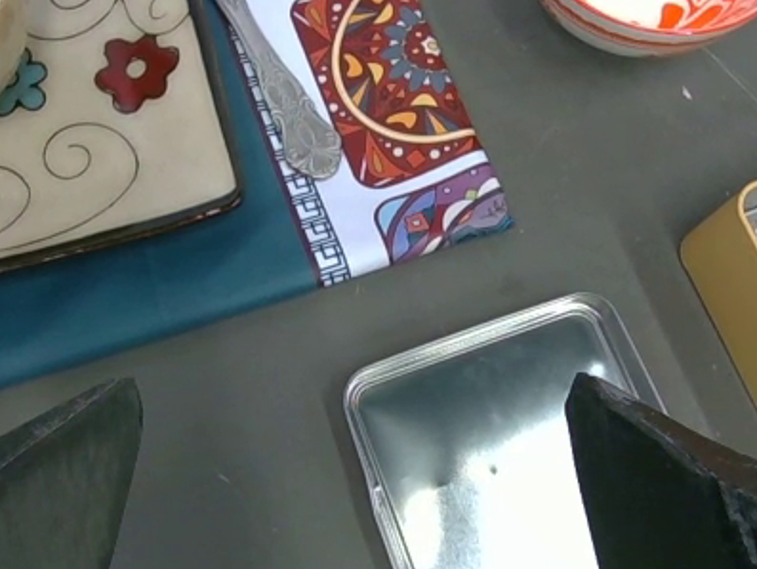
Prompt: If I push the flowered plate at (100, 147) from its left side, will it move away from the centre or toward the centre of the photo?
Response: toward the centre

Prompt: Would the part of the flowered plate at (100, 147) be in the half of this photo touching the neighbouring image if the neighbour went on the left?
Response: yes

